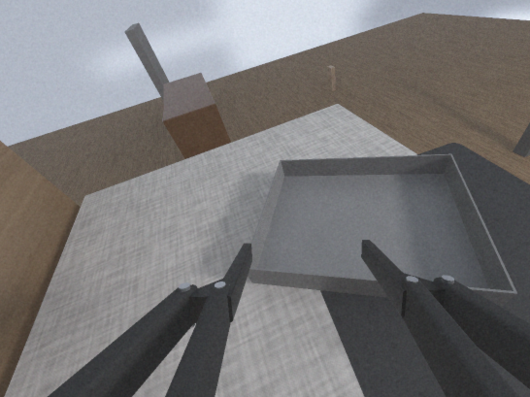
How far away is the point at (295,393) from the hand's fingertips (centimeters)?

16.7

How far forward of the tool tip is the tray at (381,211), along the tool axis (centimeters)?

19.6

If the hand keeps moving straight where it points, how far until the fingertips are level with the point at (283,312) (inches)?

4.0

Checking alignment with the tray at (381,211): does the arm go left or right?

right

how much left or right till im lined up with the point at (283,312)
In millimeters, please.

left by 17

